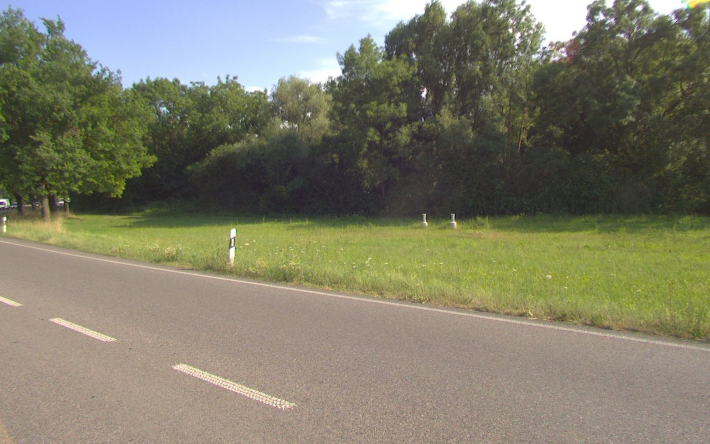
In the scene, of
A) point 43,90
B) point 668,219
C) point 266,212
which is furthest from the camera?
point 266,212

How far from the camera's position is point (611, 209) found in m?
33.1

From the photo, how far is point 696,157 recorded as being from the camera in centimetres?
3077

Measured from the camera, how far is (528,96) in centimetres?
3650

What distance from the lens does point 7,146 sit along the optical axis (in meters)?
36.5

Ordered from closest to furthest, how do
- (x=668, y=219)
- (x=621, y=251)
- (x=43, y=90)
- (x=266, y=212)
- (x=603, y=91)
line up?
1. (x=621, y=251)
2. (x=668, y=219)
3. (x=603, y=91)
4. (x=43, y=90)
5. (x=266, y=212)

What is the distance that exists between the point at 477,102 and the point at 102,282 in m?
44.0

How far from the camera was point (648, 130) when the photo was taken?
32751 mm

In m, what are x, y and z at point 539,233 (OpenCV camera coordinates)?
(9.81, 0.58, 25.91)

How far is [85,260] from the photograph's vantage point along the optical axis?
566 inches

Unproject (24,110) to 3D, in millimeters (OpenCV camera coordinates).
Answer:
(-21703, -7125, 30668)

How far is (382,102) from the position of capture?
130ft

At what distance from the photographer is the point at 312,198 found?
154 ft

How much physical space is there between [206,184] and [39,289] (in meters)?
48.1

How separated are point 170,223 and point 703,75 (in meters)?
44.9

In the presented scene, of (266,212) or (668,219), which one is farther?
(266,212)

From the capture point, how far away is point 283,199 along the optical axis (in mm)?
47862

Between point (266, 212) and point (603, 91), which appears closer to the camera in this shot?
point (603, 91)

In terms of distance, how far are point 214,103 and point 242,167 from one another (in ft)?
80.8

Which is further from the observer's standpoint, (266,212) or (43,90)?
(266,212)

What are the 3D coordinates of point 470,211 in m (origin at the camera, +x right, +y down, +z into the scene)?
(9.06, -0.79, 37.97)

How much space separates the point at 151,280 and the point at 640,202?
3301 centimetres

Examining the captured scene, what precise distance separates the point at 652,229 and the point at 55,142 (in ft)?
124
